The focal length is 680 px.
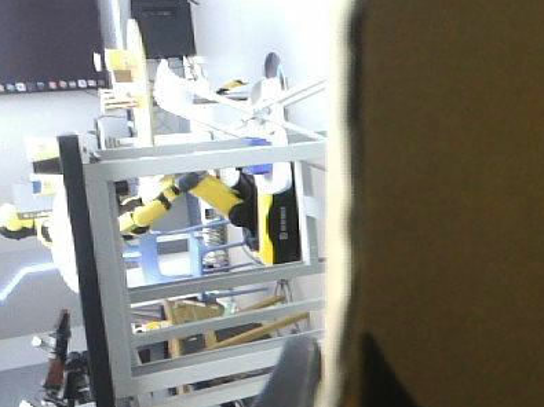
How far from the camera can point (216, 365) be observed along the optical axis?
69.69 inches

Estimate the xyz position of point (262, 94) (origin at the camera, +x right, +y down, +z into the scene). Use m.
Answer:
(-0.031, -0.360, 2.244)

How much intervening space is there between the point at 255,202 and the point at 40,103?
2.262 meters

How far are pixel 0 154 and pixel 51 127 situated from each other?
14.73 inches

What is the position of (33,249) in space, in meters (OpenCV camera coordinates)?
(-1.638, 0.320, 4.878)

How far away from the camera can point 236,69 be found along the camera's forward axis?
3545mm

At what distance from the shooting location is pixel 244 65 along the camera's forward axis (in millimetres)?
3394

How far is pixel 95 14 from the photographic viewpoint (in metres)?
4.775

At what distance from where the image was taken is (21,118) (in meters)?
4.766

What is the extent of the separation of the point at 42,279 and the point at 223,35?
2303mm

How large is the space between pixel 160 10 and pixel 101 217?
3.157 m

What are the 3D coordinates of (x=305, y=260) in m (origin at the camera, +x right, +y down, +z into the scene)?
(0.139, 0.241, 2.854)

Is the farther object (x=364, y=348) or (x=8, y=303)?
(x=8, y=303)

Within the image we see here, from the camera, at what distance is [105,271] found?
1.601m

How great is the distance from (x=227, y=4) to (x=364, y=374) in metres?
3.615

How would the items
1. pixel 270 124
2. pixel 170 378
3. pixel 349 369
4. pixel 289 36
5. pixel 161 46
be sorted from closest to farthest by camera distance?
pixel 349 369, pixel 170 378, pixel 270 124, pixel 289 36, pixel 161 46

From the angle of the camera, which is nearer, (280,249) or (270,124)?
(270,124)

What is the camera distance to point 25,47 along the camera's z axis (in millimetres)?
4727

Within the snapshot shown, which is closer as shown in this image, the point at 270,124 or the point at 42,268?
the point at 270,124

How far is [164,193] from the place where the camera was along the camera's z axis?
9.545 ft

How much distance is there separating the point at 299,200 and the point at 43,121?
105.08 inches

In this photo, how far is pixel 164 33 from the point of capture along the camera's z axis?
14.674 feet

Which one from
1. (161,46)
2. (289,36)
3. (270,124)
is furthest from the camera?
(161,46)
